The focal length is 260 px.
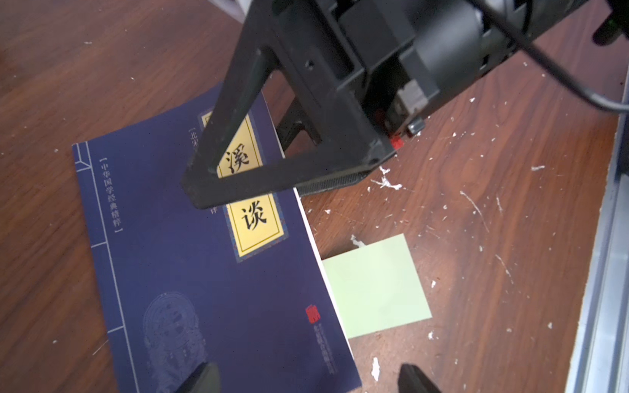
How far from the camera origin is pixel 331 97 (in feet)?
0.30

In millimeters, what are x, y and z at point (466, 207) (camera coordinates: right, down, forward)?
(131, 10, 223)

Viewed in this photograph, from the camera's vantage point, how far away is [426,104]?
0.09 m

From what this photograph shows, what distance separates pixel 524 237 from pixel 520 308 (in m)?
0.06

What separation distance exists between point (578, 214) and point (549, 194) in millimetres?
34

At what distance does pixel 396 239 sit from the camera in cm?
19.7

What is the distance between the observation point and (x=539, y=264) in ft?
0.73

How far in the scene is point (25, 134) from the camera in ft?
0.56

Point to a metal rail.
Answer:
(625,293)

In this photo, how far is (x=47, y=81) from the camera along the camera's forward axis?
0.603ft

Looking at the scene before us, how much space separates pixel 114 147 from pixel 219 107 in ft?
0.39

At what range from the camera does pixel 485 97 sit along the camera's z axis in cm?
26.8

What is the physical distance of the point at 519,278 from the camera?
0.21 meters

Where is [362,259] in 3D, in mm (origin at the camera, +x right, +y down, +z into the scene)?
(35, 44, 188)

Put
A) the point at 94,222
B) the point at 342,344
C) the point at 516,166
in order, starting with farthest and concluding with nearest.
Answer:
the point at 516,166 > the point at 94,222 > the point at 342,344

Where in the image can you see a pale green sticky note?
(376,288)

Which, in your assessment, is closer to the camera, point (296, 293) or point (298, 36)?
point (298, 36)

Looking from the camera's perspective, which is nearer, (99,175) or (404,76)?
(404,76)

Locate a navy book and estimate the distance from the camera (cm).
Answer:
(189, 260), 15.2 cm
